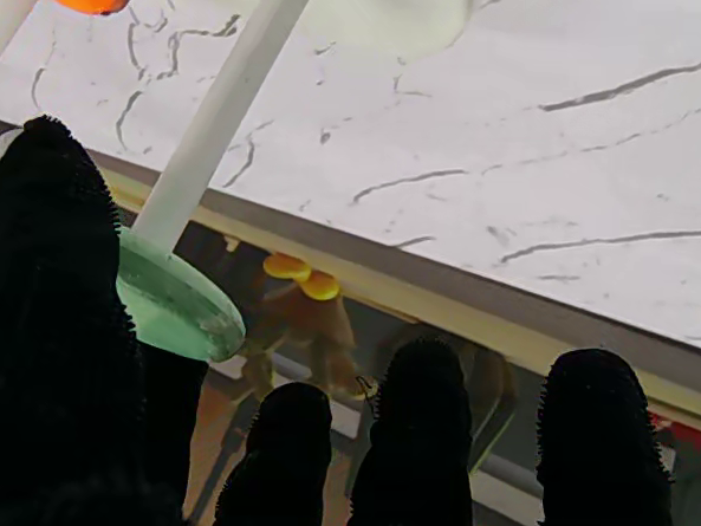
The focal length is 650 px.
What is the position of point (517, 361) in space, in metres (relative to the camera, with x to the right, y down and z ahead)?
(0.149, 0.090, 0.637)

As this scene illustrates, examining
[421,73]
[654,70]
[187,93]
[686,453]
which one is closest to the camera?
[654,70]

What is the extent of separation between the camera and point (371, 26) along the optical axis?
17.7 cm

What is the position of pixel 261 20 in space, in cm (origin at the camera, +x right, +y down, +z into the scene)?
(-2.0, -5.5, 14.3)

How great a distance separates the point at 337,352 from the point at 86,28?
0.422 m

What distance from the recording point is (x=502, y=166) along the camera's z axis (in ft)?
0.932

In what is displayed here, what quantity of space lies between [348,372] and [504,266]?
1.030ft

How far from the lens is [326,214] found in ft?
1.407

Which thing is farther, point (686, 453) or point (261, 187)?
point (686, 453)

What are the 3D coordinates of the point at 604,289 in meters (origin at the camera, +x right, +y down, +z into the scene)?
(0.123, 0.012, 0.349)

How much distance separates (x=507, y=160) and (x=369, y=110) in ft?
0.202

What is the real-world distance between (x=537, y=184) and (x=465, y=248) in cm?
9.6

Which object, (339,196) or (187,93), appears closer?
(187,93)

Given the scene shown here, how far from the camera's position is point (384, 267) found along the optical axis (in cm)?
69.2

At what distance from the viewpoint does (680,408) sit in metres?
0.598

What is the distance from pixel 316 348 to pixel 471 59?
1.573 feet

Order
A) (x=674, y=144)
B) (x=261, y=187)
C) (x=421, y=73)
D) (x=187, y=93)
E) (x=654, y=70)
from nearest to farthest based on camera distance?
(x=654, y=70)
(x=674, y=144)
(x=421, y=73)
(x=187, y=93)
(x=261, y=187)

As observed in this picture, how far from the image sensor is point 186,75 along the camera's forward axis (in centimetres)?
33.4

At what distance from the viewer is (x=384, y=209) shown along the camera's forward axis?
1.244 ft

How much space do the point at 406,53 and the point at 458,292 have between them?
0.501 metres

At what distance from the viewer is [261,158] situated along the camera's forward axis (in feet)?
1.292

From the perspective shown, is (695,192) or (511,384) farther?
(511,384)

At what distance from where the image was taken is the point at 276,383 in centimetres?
67.0
